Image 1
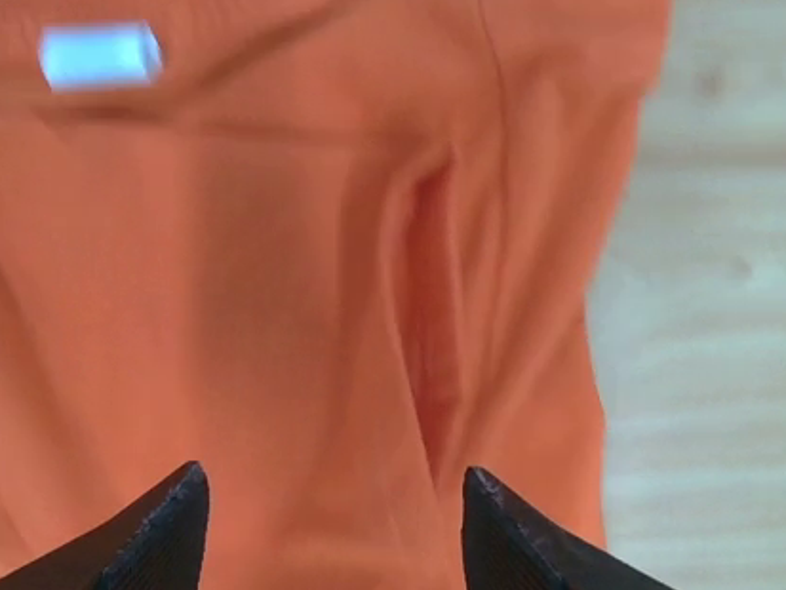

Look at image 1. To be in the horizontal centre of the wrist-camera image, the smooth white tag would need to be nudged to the right.
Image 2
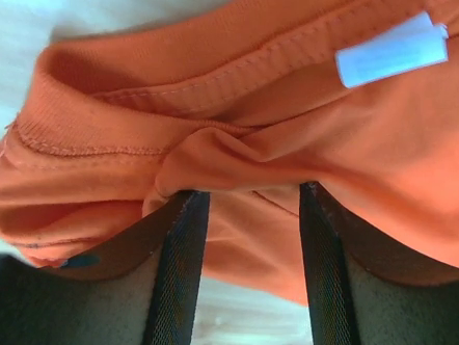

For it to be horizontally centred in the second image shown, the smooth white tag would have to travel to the left.
